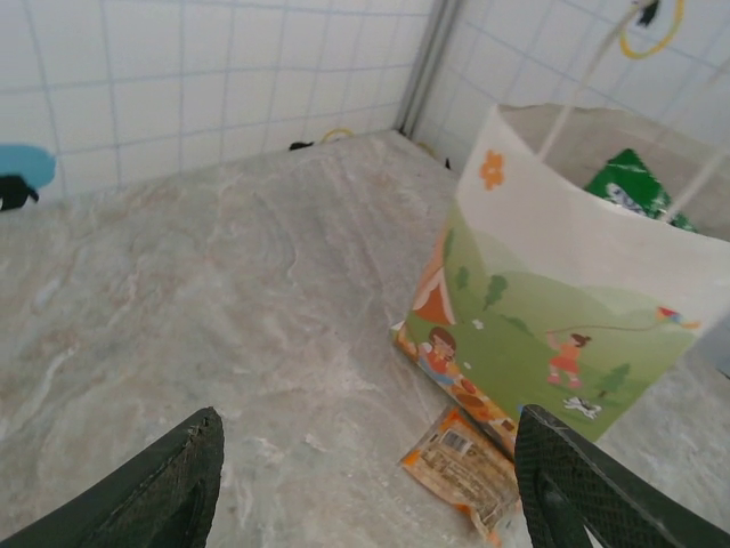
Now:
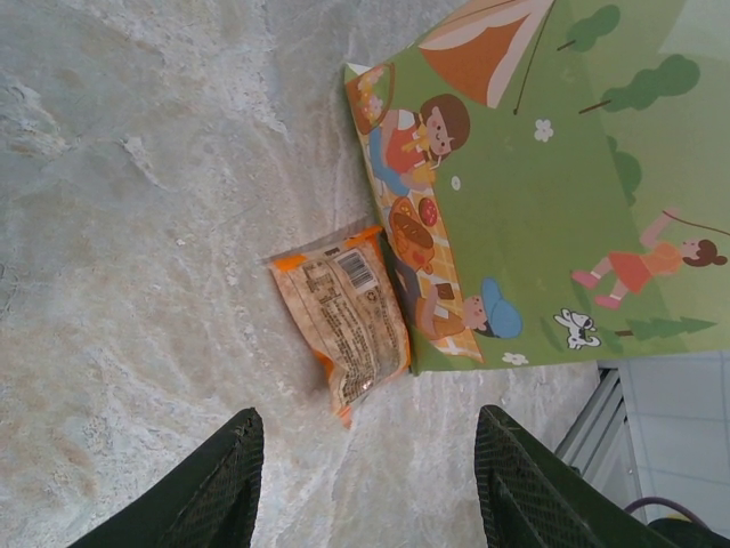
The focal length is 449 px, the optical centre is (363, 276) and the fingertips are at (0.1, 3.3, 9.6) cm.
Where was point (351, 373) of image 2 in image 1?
[478, 507]
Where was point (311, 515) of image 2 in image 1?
out of view
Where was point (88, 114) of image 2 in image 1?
[286, 435]
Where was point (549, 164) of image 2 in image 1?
[492, 337]
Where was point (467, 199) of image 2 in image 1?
[477, 370]
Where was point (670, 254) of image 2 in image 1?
[568, 347]
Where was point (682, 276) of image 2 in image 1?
[585, 353]
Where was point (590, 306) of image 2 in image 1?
[570, 391]
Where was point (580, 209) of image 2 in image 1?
[519, 349]
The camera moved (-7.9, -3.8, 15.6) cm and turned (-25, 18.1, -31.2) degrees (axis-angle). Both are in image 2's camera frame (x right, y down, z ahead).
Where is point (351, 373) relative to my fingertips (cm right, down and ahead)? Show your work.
In image 1: (478, 507)
Lens distortion: small
Without the rotation = (478, 507) rotated by (25, -18.1, 31.2) degrees = (262, 287)
Shift in x = 262 - 351 = -89 px
Pixels from centre = 262 - 363 = -101 px
Depth = (focal length * move right - pixels from centre * move ahead) / shift = (449 * (-7.9) - (-101) * 15.6) / (-89) = (-3547.1 - (-1575.6)) / (-89) = -1971.5 / (-89) = 22.2 cm
Right of the camera = (x - centre x) * depth / focal length = (351 - 363) * 22.2 / 449 = -0.6 cm
Down from the camera = (y - centre y) * depth / focal length = (373 - 276) * 22.2 / 449 = 4.8 cm
Offset = (right, down, depth) - fingertips = (-0.6, 4.8, 22.2) - (0.1, 3.3, 9.6) = (-0.7, 1.5, 12.6) cm
Would closing now pinch that exact spot? no
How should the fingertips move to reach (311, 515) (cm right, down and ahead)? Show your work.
In image 1: out of view, so can't triangulate
Depth ≈ 23.4 cm
Right of the camera = (x - centre x) * depth / focal length = (311 - 363) * 23.4 / 449 = -2.7 cm
Down from the camera = (y - centre y) * depth / focal length = (515 - 276) * 23.4 / 449 = 12.5 cm
Offset = (right, down, depth) - fingertips = (-2.7, 12.5, 23.4) - (0.1, 3.3, 9.6) = (-2.8, 9.2, 13.8) cm
Would closing now pinch that exact spot? no
